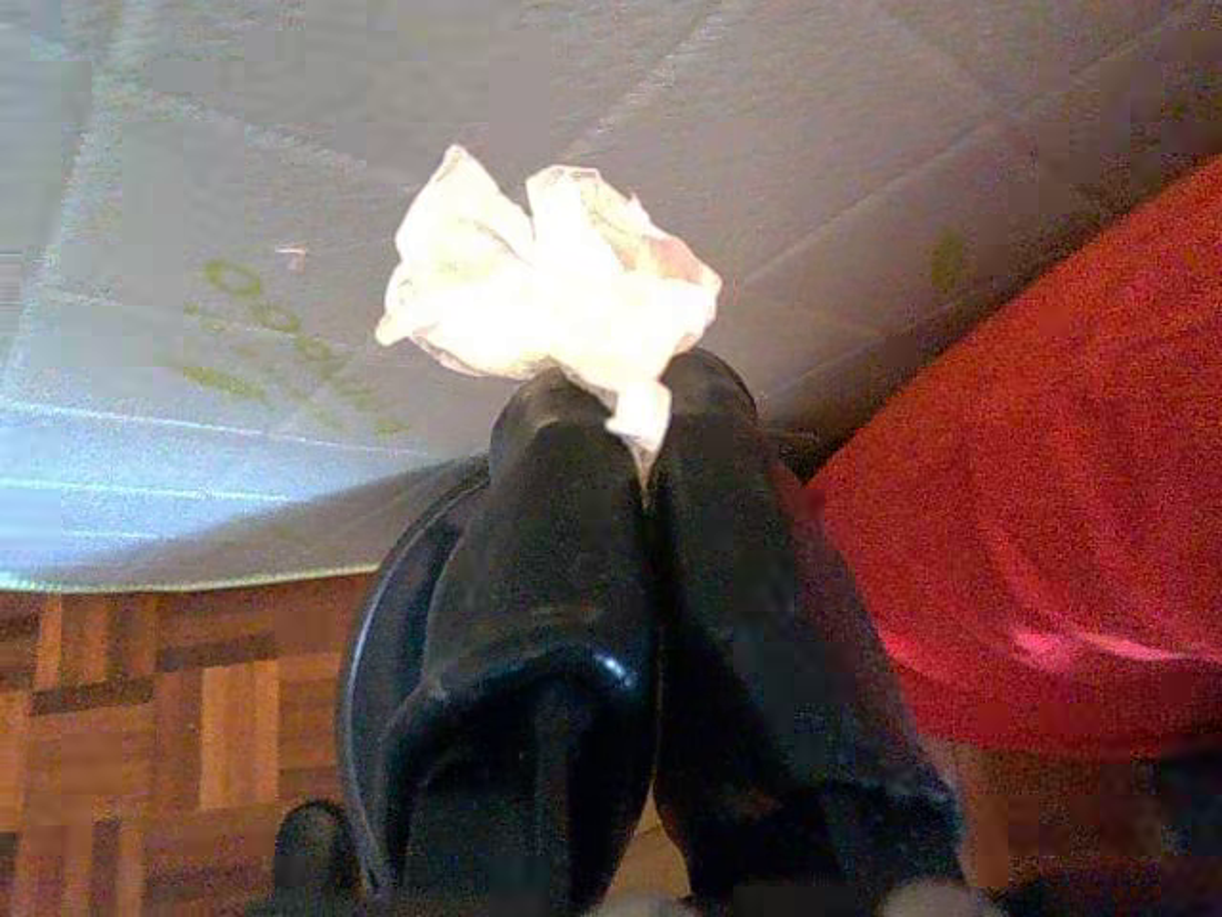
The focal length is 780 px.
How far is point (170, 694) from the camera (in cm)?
72.4
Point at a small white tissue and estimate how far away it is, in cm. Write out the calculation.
Location: (583, 287)
Endpoints: (405, 218), (688, 348)
Size in the image = √((688 - 405)² + (348 - 218)²) = 311 px
Actual size ≈ 3.4 cm
Distance from the camera = focal length · actual size / size in the image = 780 · 3.4 / 311 = 8.5 cm
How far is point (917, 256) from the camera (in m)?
0.313
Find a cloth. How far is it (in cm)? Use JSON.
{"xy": [1024, 511], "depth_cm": 22.8}
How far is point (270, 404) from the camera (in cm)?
35.8
